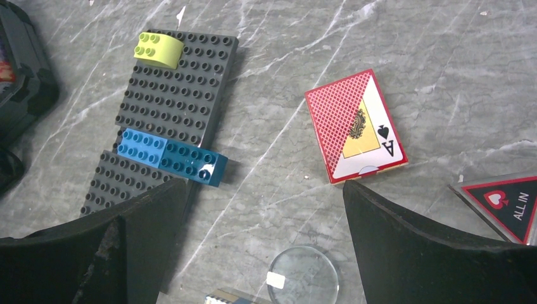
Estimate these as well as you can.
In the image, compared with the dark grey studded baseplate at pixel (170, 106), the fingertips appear lower.
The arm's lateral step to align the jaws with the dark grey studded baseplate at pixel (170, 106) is 109 mm to the left.
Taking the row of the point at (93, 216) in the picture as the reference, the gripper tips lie above it.
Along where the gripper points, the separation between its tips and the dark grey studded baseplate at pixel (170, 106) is 152 mm.
